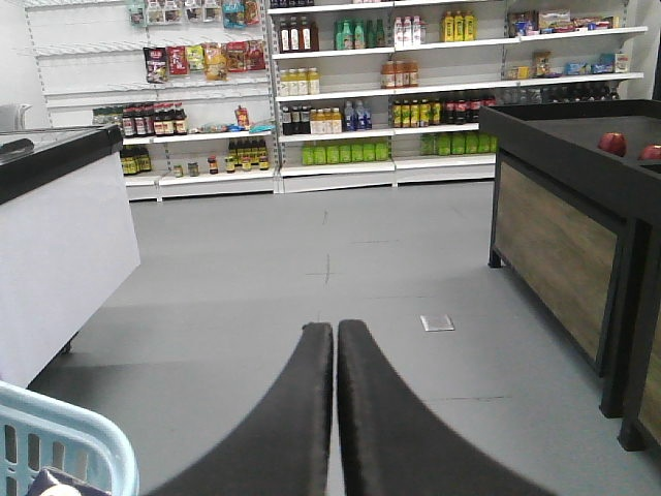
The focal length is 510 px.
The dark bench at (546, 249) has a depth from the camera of 181.0 cm.
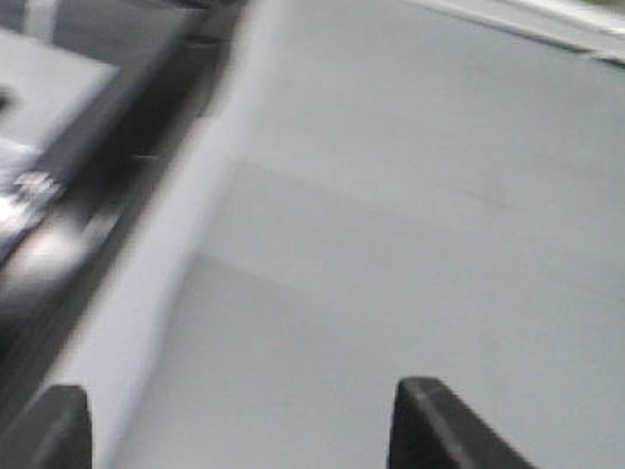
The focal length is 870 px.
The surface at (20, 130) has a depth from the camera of 61.3 cm.
